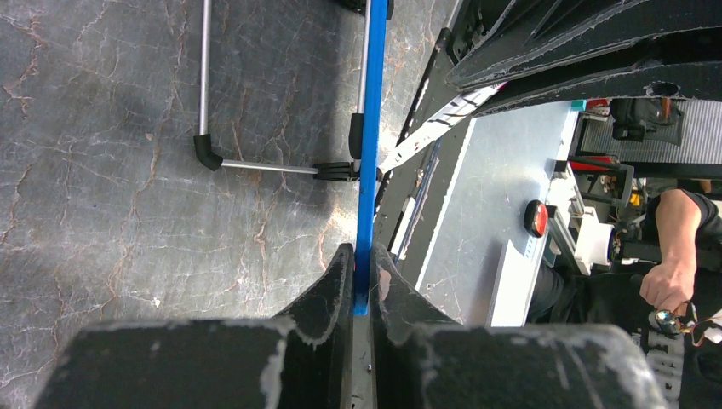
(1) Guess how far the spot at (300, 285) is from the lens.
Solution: approximately 32.5cm
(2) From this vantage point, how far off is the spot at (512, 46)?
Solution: approximately 15.6cm
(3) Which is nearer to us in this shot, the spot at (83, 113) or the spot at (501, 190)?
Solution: the spot at (83, 113)
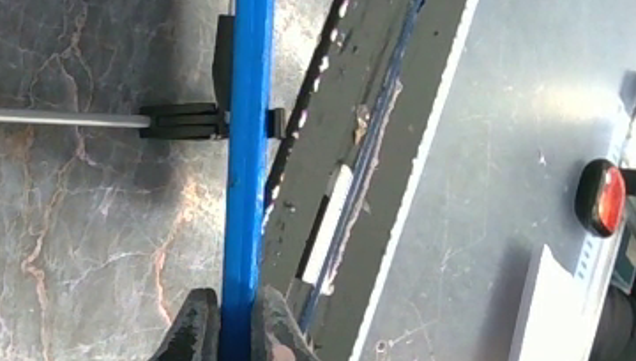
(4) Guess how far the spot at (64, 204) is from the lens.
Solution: approximately 28.7cm
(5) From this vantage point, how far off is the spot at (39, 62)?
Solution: approximately 27.1cm
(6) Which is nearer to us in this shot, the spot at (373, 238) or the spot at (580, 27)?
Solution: the spot at (373, 238)
